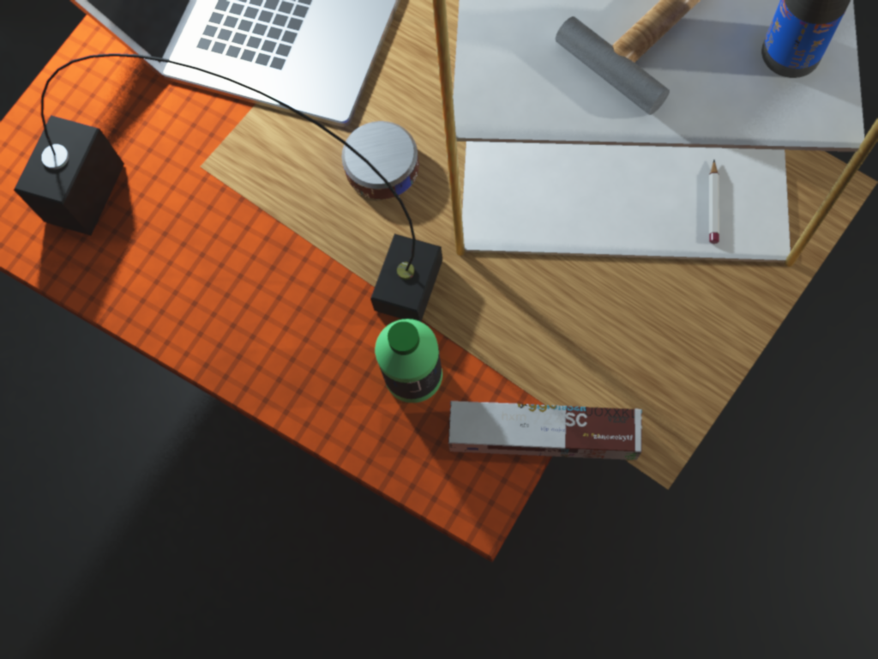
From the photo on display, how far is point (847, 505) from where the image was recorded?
1761 millimetres

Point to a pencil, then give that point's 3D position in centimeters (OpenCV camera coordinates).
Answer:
[713, 204], at (30.0, -13.6, 114.4)

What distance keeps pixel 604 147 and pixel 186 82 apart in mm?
497

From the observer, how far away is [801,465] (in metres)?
1.788

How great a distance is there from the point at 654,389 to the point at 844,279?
0.959m

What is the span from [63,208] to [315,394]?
0.338 meters

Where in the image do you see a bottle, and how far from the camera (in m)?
[409, 360], 1.011 m

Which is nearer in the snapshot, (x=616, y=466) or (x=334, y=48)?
(x=334, y=48)

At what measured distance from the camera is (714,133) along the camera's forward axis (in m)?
0.911

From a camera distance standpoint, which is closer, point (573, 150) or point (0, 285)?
point (573, 150)

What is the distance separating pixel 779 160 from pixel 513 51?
0.387 m

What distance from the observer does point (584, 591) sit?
1739 millimetres

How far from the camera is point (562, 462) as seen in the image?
1812mm

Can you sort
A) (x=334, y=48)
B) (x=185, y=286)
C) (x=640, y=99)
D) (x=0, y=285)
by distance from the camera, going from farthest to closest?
1. (x=0, y=285)
2. (x=334, y=48)
3. (x=185, y=286)
4. (x=640, y=99)

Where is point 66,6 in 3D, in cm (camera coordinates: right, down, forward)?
(-77.7, -67.3, 218.6)

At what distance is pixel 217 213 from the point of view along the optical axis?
1193 millimetres

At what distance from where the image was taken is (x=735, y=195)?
1157 millimetres

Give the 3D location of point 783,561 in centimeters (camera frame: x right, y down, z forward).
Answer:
(57.1, 38.4, 173.7)

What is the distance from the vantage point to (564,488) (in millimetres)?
1797
